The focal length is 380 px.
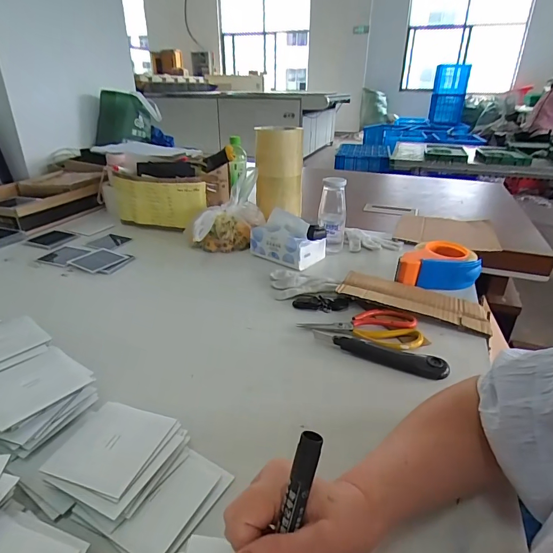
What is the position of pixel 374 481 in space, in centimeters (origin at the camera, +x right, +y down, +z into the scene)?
(7.5, 15.7, 29.1)

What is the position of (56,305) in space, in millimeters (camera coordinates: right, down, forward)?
(-383, 50, 661)

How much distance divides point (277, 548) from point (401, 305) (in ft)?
1.55

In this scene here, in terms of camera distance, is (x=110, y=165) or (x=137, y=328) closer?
(x=137, y=328)

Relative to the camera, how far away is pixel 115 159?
3.334 feet

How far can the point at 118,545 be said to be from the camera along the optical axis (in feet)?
1.01

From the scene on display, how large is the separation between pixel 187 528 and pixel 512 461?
0.901ft

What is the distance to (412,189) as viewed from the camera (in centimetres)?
142.5

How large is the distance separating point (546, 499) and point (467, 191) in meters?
1.34

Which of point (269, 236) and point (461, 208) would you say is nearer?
point (269, 236)

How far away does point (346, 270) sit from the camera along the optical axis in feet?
2.55

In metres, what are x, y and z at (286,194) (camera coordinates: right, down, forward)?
(0.025, -0.198, 0.919)

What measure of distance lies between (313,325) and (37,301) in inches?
19.33

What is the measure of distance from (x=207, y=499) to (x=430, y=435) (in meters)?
0.21

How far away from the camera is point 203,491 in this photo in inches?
13.64

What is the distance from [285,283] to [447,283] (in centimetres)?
30.0

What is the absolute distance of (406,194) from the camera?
1.36 metres

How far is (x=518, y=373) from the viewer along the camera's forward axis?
12.80 inches

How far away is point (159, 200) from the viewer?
0.91 metres

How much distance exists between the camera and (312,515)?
0.23 meters

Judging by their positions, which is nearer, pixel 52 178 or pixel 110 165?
pixel 110 165

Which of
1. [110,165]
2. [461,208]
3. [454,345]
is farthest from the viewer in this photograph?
[461,208]

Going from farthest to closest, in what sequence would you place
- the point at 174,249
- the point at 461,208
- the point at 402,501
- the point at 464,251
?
the point at 461,208
the point at 174,249
the point at 464,251
the point at 402,501
